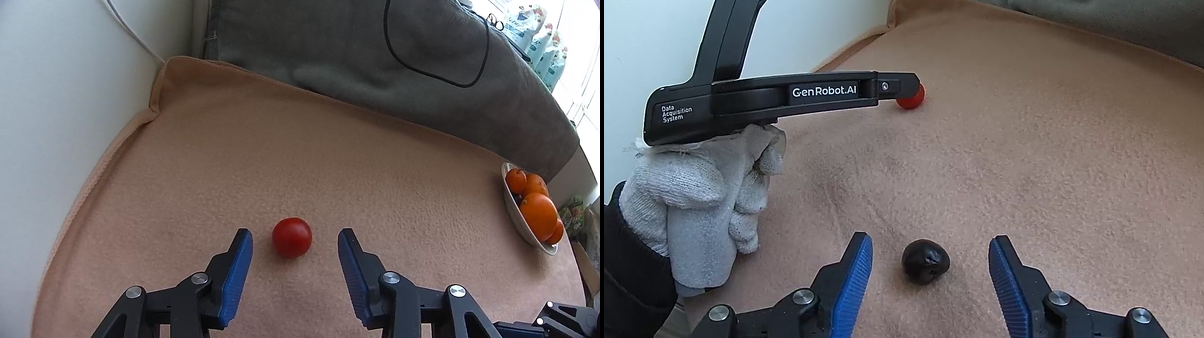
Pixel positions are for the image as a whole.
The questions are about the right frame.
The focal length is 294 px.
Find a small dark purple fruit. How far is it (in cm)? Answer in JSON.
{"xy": [926, 260], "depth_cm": 13.7}
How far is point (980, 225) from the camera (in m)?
0.161
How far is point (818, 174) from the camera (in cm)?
21.7
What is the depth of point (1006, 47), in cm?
27.8
